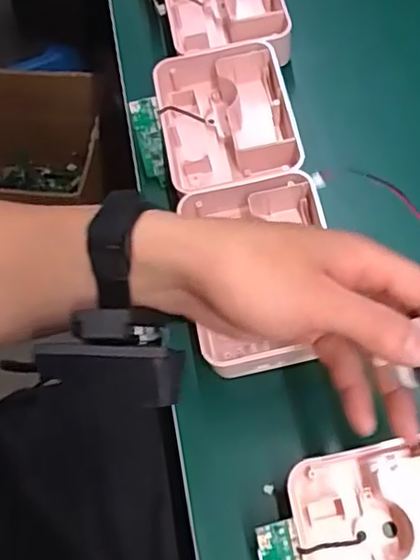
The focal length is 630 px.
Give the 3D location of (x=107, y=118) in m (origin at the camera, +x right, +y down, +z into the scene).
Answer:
(-0.183, -0.297, 1.128)

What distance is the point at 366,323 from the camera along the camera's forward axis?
0.277 metres

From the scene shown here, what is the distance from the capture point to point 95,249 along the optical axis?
313 mm

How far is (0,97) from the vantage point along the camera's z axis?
1144 mm

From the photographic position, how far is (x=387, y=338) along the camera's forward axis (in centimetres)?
27.9

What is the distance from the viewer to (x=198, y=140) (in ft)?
1.658

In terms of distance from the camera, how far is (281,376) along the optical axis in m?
0.433

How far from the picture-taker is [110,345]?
308 millimetres

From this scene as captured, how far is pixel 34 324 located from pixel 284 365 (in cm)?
16.9

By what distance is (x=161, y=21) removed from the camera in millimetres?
547

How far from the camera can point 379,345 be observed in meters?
0.281

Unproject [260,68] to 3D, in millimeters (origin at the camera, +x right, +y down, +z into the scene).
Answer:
(43, -177, 502)

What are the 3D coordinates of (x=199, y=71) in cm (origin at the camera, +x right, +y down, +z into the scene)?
(-0.8, -17.3, 50.3)

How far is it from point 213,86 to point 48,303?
0.849 ft
